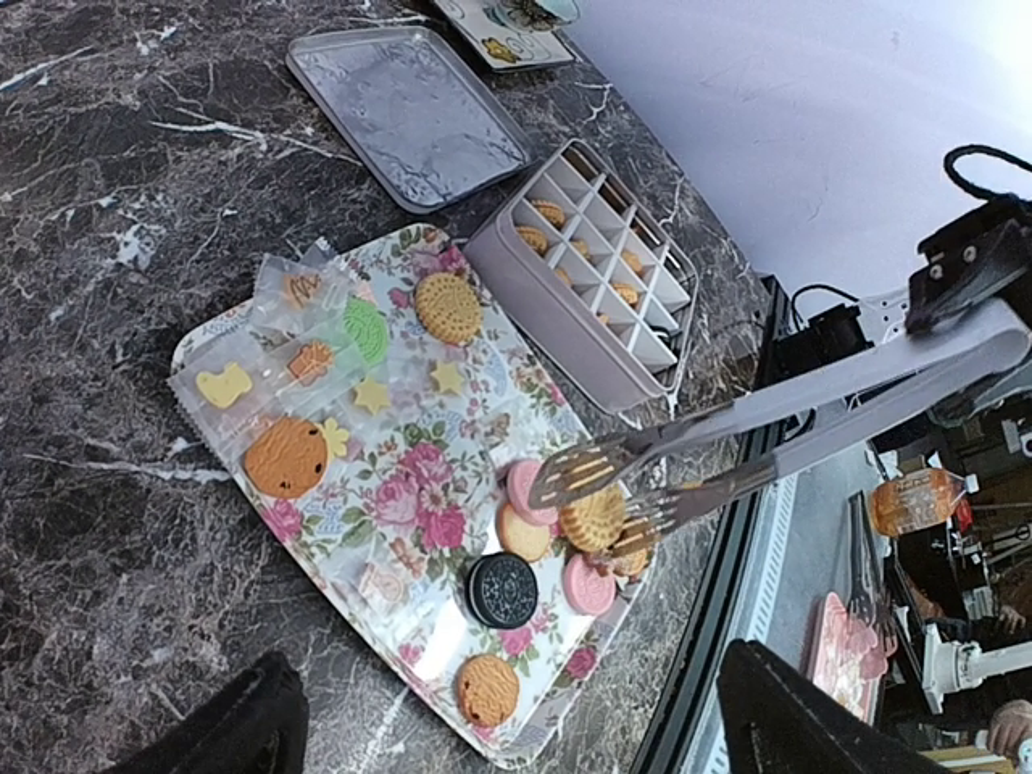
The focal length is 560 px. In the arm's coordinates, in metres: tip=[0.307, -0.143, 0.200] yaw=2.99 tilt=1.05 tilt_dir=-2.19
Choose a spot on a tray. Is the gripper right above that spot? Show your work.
Tray: at (413, 112)
Spot straight below the gripper: (268, 650)
Offset right in the image ~ 0.038 m
Offset up in the image ~ 0.403 m
Image right, in the arm's axes = (cos(yaw), sin(yaw)) = (cos(2.99), sin(2.99)) = (-0.989, 0.151)
Image up, in the arm's axes = (-sin(yaw), cos(yaw)) = (-0.151, -0.989)
Move = offset right * image right + offset up * image up = 0.038 * (-0.989, 0.151) + 0.403 * (-0.151, -0.989) = (-0.098, -0.393) m
Goal = tip + move = (0.307, -0.143) + (-0.098, -0.393) = (0.209, -0.536) m
Distance to move = sqrt((-0.098)**2 + (-0.393)**2) = 0.405 m
Lined up (within 0.02 m)? 0.405 >= 0.02, so no
